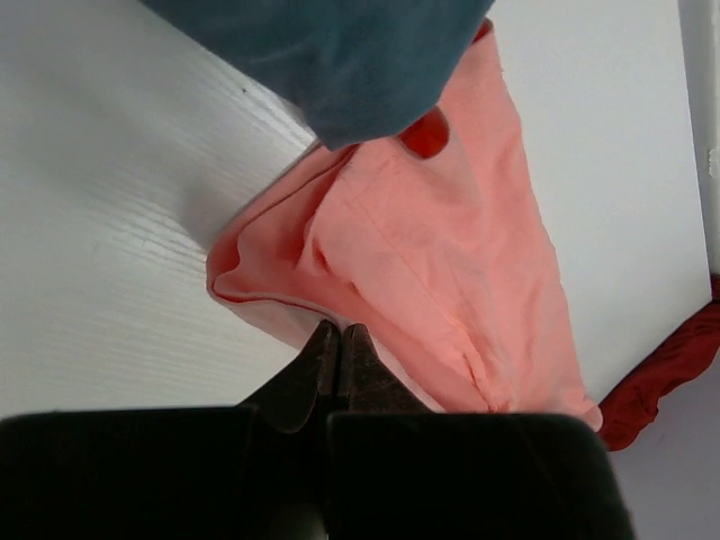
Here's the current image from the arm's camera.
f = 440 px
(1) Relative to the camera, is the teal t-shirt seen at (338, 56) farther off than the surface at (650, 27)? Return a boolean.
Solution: False
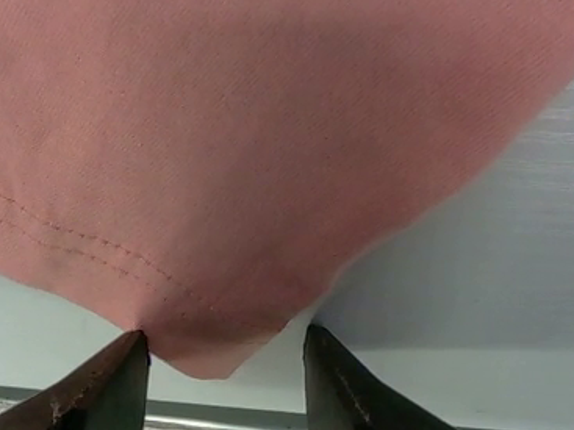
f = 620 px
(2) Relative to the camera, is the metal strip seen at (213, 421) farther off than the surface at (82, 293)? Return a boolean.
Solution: True
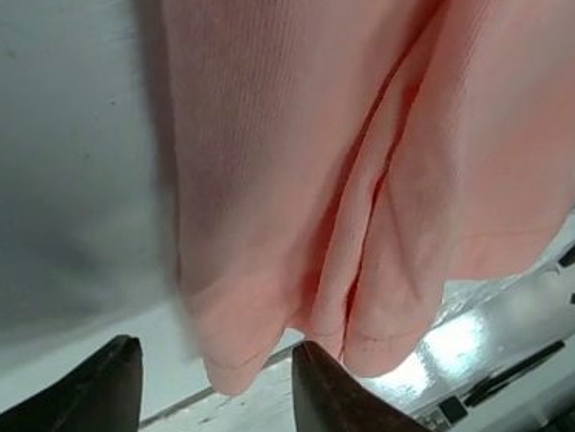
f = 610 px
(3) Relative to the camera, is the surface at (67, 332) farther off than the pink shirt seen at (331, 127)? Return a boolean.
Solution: True
